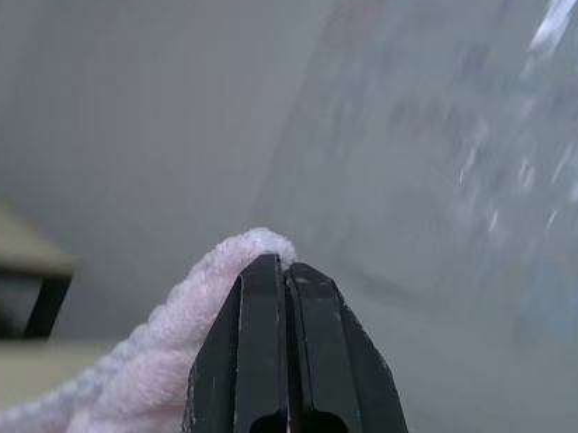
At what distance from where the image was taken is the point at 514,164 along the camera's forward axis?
1244mm

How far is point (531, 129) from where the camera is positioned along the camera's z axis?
124.0 centimetres

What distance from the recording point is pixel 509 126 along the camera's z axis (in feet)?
4.135

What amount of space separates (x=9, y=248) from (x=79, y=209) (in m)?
0.557

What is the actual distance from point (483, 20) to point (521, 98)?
210 millimetres

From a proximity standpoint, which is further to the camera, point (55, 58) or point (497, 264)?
point (55, 58)

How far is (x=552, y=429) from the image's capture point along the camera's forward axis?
3.700 ft

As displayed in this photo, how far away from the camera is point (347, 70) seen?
146.0cm

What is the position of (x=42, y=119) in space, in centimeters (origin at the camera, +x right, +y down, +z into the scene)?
(-94.4, -37.3, 203.0)

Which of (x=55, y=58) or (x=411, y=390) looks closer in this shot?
(x=411, y=390)

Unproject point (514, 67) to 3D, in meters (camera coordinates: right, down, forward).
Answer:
(0.486, -0.323, 1.274)

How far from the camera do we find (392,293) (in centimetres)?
132.3

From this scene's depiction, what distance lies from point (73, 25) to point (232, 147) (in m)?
0.931

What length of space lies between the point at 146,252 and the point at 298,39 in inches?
30.58

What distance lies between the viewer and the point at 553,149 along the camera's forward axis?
3.985ft

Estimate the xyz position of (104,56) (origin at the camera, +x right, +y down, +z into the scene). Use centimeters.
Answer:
(-65.5, -56.9, 190.9)

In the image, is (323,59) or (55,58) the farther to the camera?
(55,58)

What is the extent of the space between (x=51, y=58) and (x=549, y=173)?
5.773 ft

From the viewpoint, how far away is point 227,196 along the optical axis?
1.578 metres

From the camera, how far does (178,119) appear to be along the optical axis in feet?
5.589

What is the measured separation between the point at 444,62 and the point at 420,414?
31.75 inches
